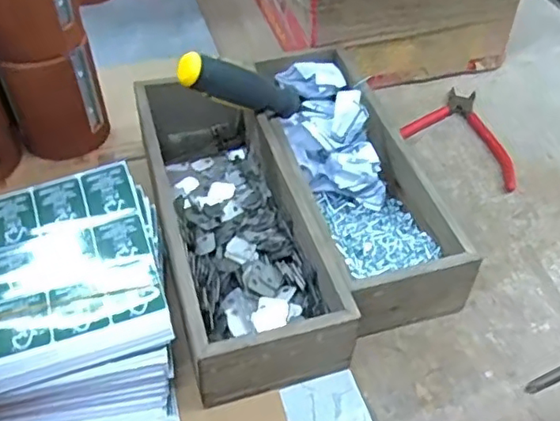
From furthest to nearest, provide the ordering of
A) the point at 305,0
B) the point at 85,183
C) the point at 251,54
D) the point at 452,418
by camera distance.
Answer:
the point at 251,54
the point at 305,0
the point at 85,183
the point at 452,418

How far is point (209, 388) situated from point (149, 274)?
84mm

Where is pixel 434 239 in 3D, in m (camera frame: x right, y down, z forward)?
(0.117, 0.022, 0.446)

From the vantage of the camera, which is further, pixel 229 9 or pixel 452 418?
pixel 229 9

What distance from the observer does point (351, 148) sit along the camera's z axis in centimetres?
49.7

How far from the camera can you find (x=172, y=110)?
1.880ft

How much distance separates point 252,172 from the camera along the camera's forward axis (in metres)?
0.513

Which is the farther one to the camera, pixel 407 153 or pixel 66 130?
pixel 66 130

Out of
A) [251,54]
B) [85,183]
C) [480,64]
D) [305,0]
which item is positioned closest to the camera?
[85,183]

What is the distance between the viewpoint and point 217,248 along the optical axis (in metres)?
0.427

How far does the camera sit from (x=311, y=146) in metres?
0.511

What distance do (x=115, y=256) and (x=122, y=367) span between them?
7.7cm

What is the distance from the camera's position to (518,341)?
1.397 feet

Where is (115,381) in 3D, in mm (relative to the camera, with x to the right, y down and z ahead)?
(-98, 102, 353)

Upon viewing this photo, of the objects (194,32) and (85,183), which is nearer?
(85,183)

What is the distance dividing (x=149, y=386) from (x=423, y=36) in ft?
1.455

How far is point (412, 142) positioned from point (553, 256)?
0.177 m

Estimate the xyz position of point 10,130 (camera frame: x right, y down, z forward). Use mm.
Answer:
(-242, -72, 530)

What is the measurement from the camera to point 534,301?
1.480 ft

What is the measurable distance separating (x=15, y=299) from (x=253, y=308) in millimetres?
149

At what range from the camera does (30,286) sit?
0.379 m

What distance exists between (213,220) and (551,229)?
0.285 meters

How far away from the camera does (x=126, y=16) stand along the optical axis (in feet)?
2.423
